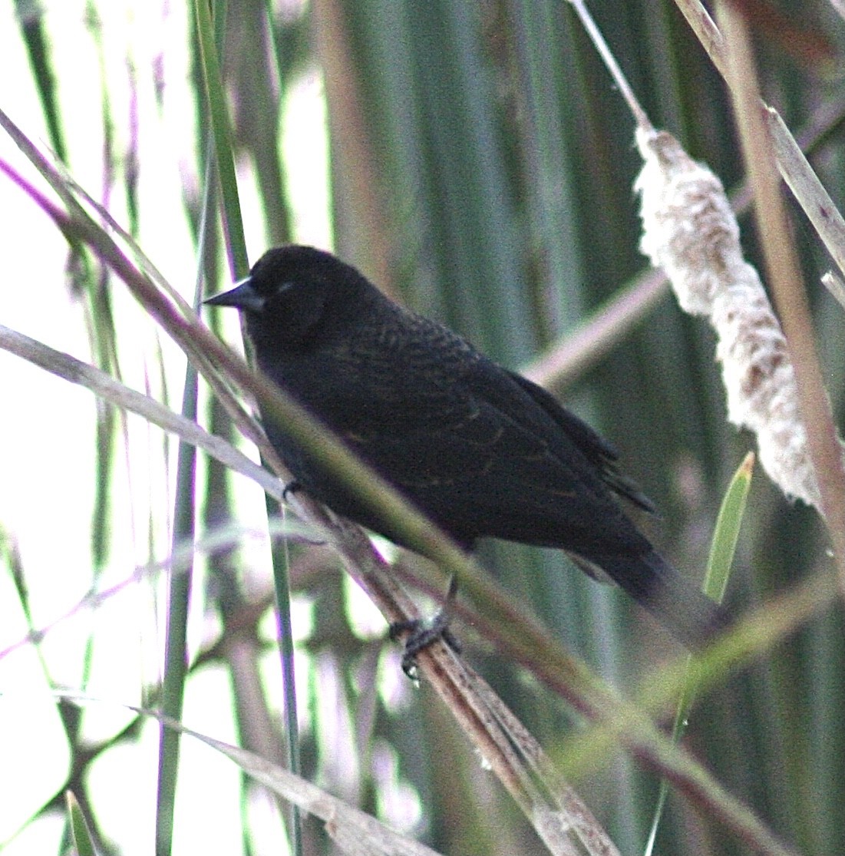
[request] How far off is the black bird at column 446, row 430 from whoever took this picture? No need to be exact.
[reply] ~59 cm
